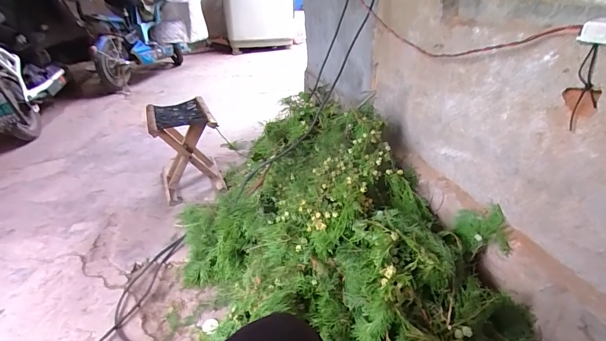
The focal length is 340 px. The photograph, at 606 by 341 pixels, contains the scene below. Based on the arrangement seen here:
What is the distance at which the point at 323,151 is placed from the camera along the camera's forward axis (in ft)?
3.420

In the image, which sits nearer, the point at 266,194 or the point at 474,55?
the point at 474,55

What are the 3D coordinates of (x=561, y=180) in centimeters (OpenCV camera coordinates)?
(51.3, 2.0, 67.0)

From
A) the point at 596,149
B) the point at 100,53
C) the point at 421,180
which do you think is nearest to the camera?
the point at 596,149

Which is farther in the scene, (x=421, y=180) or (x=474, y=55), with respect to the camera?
(x=421, y=180)

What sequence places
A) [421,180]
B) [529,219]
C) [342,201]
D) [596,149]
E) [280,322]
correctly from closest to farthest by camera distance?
[280,322] < [596,149] < [529,219] < [342,201] < [421,180]

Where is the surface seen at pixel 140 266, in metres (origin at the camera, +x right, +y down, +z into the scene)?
(-0.528, 0.311, 1.095)

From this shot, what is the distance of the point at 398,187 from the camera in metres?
0.980

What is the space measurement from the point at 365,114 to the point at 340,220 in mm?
378

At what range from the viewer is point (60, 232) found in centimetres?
127.0

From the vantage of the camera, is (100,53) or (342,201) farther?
(100,53)

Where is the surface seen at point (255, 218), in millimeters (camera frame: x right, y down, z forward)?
(-148, 148, 1045)

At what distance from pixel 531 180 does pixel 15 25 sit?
2620 mm

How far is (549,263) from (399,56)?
2.334 ft

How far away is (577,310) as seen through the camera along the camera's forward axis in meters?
0.651

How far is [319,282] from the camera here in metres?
0.780

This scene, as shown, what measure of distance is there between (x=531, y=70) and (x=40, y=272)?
145.1 centimetres

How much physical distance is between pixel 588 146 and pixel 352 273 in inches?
20.28

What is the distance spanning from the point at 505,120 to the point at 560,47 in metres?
0.178

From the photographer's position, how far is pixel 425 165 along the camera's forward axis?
3.411 ft

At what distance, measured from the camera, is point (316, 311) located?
0.727 m

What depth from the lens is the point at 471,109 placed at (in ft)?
2.783

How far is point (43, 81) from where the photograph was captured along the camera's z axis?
6.228ft
